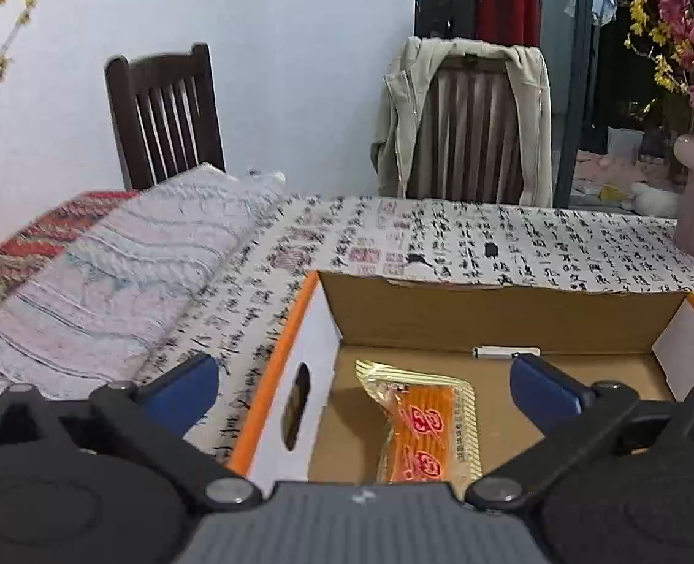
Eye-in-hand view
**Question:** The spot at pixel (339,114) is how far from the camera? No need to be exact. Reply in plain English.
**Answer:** The distance between the lens and the spot at pixel (339,114) is 1803 mm.

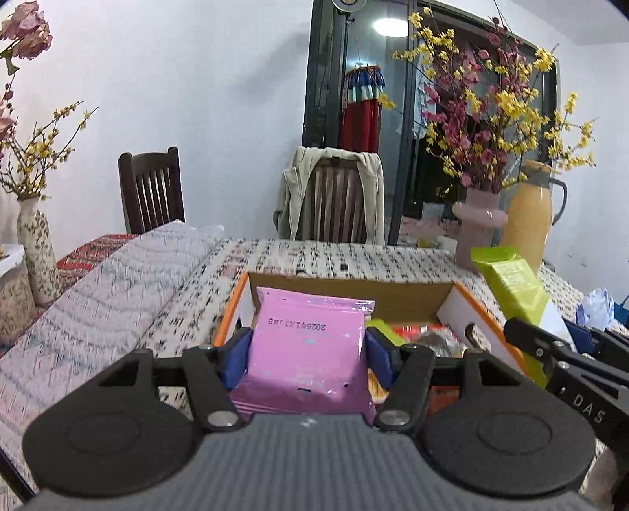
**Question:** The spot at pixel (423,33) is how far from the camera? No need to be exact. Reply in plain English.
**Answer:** The distance between the lens and the spot at pixel (423,33) is 502 mm.

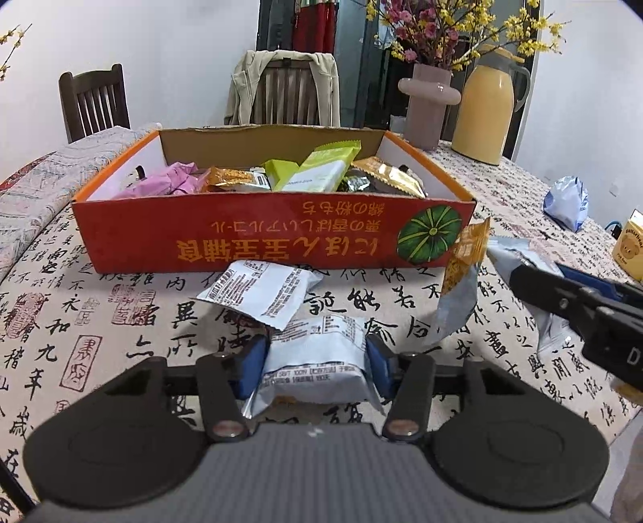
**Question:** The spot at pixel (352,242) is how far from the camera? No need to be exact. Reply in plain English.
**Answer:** The distance between the lens and the spot at pixel (352,242) is 228 mm.

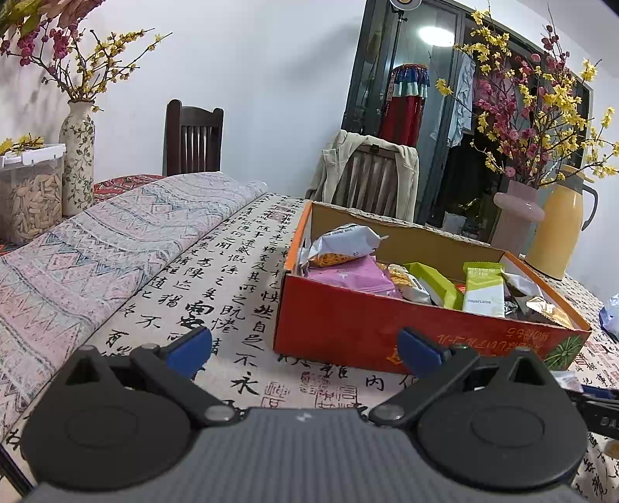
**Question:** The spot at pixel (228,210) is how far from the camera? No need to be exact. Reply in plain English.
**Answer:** The distance between the lens and the spot at pixel (228,210) is 469 mm.

